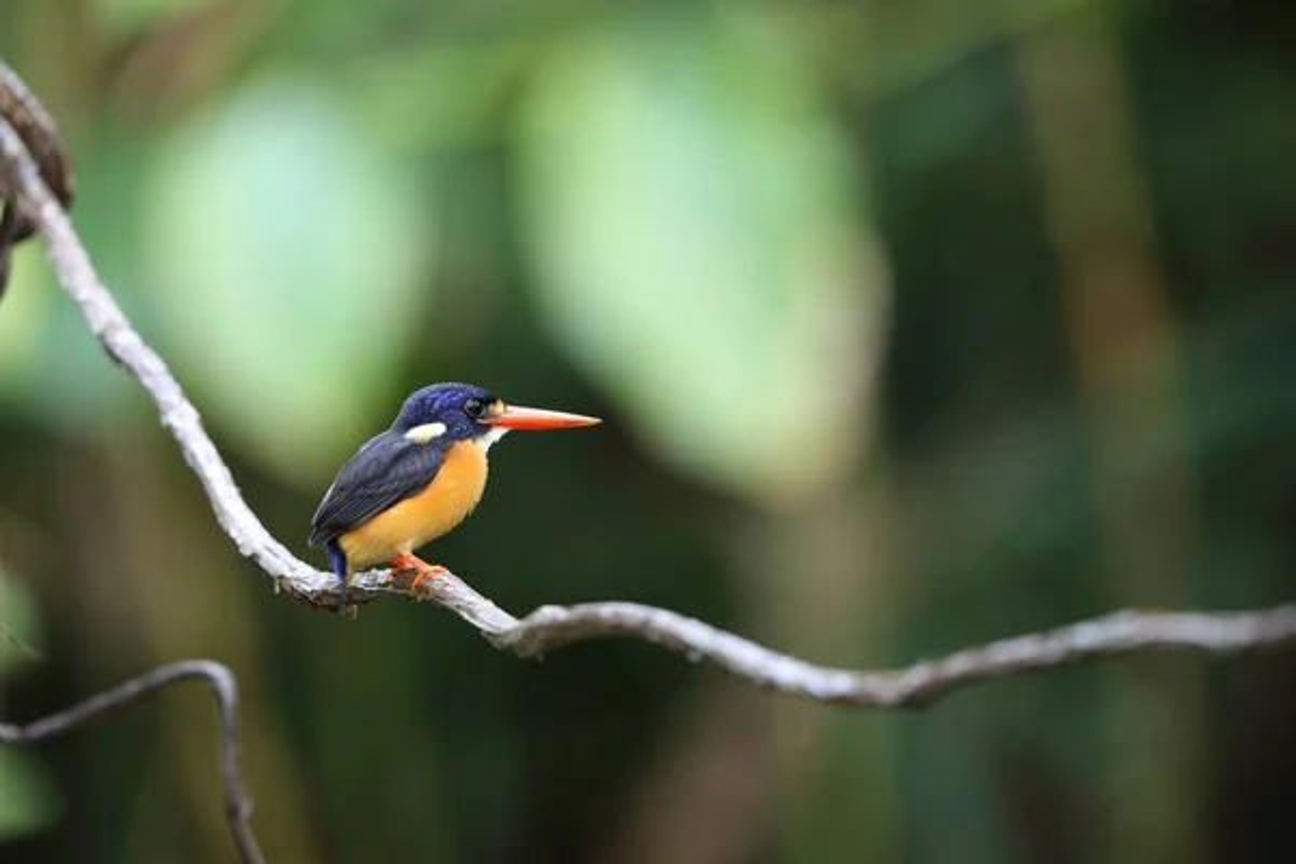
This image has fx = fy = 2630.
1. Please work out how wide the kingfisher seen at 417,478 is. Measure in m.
0.041
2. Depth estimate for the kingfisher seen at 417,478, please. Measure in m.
0.877
